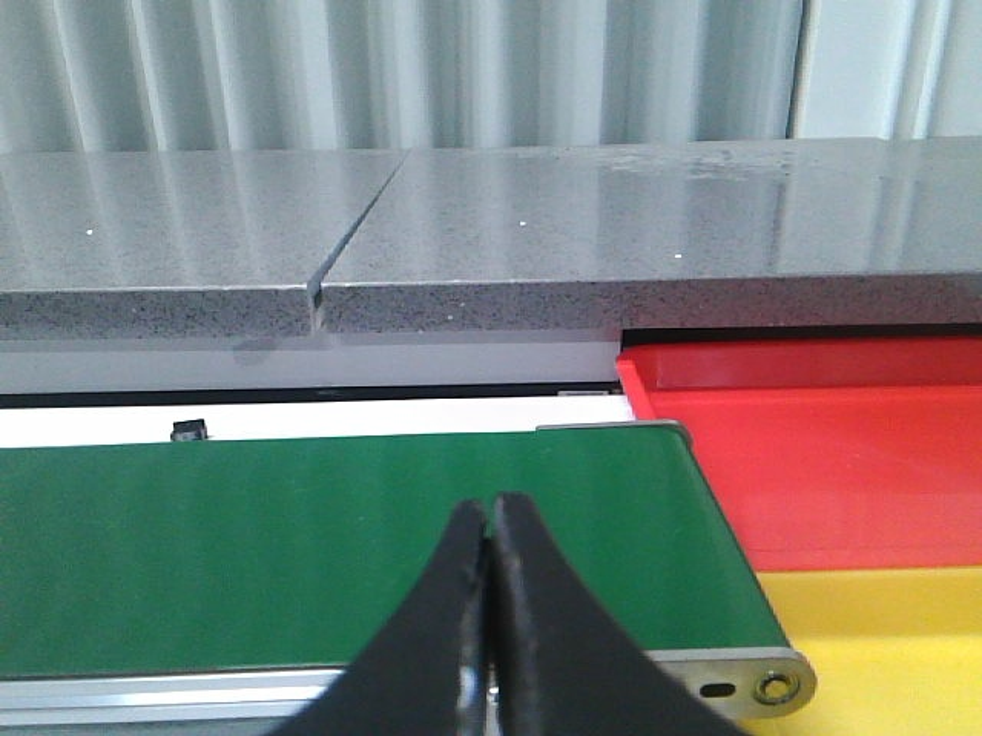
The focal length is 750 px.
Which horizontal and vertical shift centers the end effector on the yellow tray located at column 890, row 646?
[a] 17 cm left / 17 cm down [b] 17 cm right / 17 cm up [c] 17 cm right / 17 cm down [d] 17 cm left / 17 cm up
[c]
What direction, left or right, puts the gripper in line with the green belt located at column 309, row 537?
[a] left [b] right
[a]
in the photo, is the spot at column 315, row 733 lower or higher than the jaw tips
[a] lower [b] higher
[a]
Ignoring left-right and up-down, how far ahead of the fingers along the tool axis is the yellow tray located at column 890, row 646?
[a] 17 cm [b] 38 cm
[a]
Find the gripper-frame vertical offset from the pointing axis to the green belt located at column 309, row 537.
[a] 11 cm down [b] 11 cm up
[a]
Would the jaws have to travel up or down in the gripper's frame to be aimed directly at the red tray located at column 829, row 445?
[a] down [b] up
[a]
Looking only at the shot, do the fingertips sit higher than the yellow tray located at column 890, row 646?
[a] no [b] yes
[b]
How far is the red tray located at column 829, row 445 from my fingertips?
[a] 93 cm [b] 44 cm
[b]
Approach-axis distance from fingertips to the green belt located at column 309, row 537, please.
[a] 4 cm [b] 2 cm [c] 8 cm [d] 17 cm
[d]
